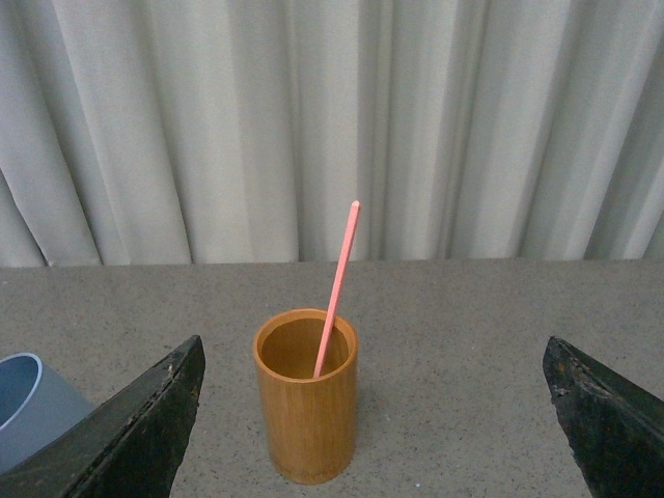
In the real scene, the spot at pixel [351, 437] and the spot at pixel [251, 397] are separated by 128 millimeters, point to point.
The range from the camera to the spot at pixel [287, 256] is 661 millimeters.
The spot at pixel [351, 437] is at a depth of 347 millimeters.
The spot at pixel [254, 420] lies at roughly 403 millimeters from the camera.
The spot at pixel [287, 256] and the spot at pixel [254, 420] are 303 millimeters apart.
The segment joining the spot at pixel [606, 154] and the spot at pixel [510, 448] has a length of 431 millimeters.
The spot at pixel [510, 448] is at a depth of 376 millimeters.
Between the spot at pixel [606, 154] and the spot at pixel [251, 397], the one that lies farther from the camera is the spot at pixel [606, 154].
